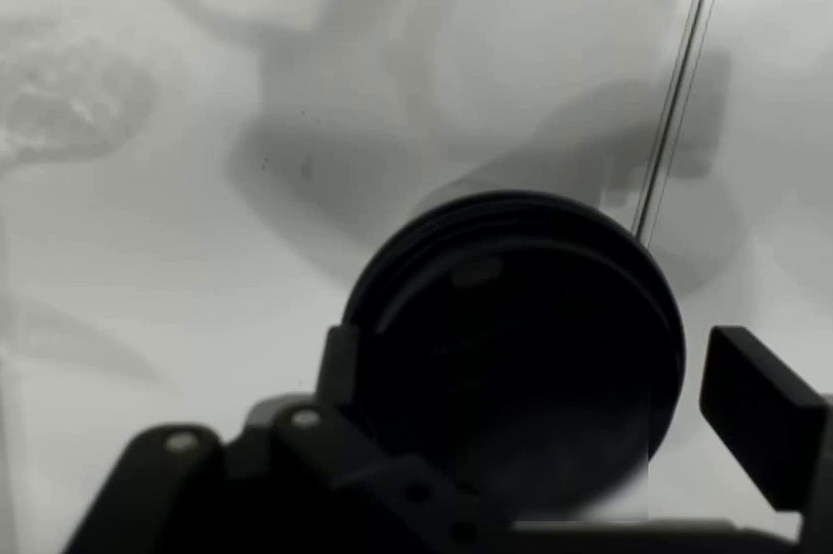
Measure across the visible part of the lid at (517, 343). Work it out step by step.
Real span ≈ 7.7 cm
Edge pixels: (371, 261), (667, 428)
Span in the image = √((667 − 371)² + (428 − 261)²) = 340 px
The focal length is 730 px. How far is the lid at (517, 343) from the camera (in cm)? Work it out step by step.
Depth = focal length × real span / span in the image = 730 × 7.7 / 340 = 16.5 cm
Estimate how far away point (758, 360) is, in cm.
14.1
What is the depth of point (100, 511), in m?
0.096
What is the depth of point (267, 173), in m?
0.246
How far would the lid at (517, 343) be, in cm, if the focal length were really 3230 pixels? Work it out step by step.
Depth = focal length × real span / span in the image = 3230 × 7.7 / 340 = 73.2 cm
